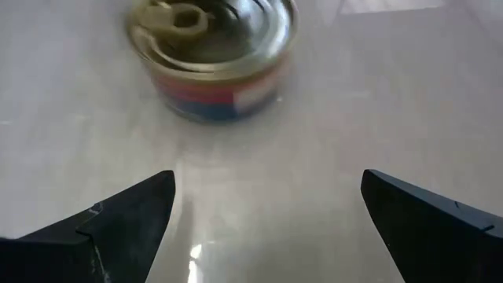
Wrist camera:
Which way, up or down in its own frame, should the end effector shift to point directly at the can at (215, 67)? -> up
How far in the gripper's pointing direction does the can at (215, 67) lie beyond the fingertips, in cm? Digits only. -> 2.1
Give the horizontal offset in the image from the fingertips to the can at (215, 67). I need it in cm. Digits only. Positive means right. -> -2.6
